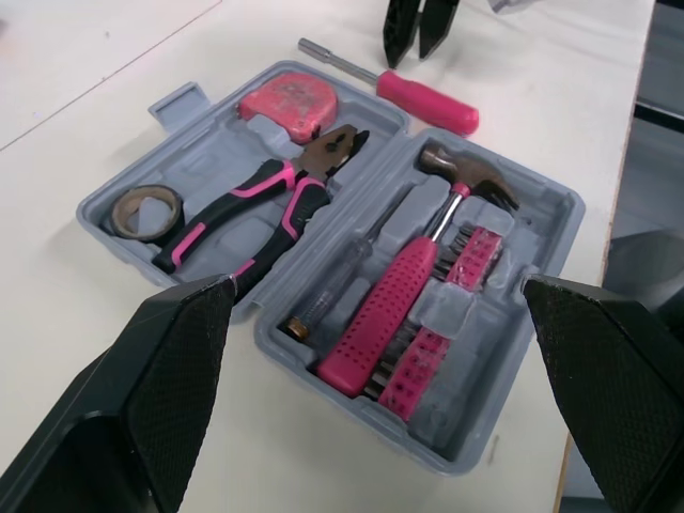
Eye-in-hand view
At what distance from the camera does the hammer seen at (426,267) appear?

231 mm

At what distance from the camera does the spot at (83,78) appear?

324 mm

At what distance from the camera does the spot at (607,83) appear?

377 mm

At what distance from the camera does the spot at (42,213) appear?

246 mm

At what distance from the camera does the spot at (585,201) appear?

288 mm

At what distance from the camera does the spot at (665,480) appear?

59 mm

